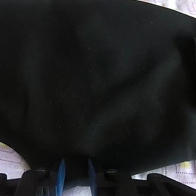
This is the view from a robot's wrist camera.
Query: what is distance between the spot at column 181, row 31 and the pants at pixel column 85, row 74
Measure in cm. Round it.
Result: 12cm
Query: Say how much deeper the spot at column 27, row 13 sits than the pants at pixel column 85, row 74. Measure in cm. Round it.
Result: 4cm
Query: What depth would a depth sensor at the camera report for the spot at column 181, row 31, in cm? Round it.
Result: 20cm
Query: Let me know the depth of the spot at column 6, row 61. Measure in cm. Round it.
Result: 19cm
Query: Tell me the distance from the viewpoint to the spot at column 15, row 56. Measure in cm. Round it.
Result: 19cm
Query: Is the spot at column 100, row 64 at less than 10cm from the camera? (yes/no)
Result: no
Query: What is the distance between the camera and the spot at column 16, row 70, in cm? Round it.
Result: 18cm
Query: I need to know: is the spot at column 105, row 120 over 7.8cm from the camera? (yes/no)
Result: yes
